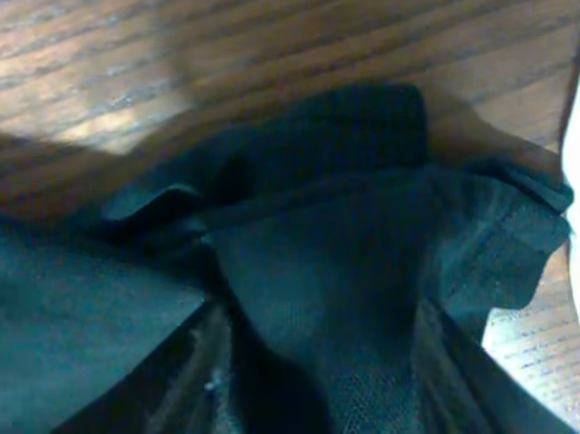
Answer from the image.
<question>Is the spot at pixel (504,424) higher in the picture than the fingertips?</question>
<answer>No.</answer>
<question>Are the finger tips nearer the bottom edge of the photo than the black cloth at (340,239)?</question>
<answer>Yes.</answer>
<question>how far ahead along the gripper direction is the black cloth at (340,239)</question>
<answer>0.016 m.</answer>
